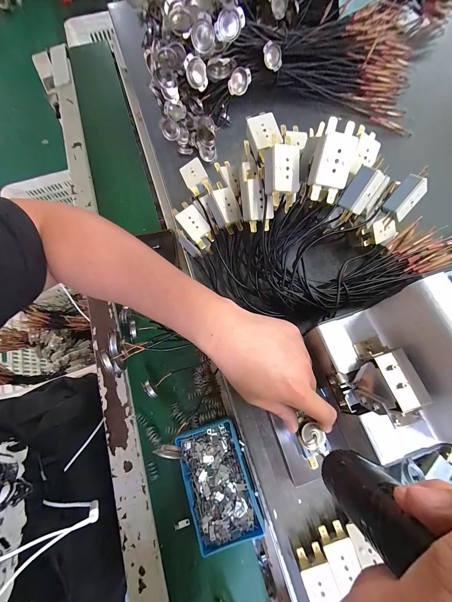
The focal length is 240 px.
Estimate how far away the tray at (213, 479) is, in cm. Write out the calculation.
Opposite edges: (202, 426), (232, 546)
Physical size ≈ 14.2 cm
Size in the image = √((232 − 202)² + (546 − 426)²) = 124 px
Depth = focal length × physical size / size in the image = 240 × 14.2 / 124 = 27.5 cm
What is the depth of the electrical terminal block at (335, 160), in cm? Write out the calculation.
Opposite edges: (350, 121), (327, 203)
Physical size ≈ 7.3 cm
Size in the image = √((350 − 327)² + (203 − 121)²) = 85 px
Depth = focal length × physical size / size in the image = 240 × 7.3 / 85 = 20.6 cm
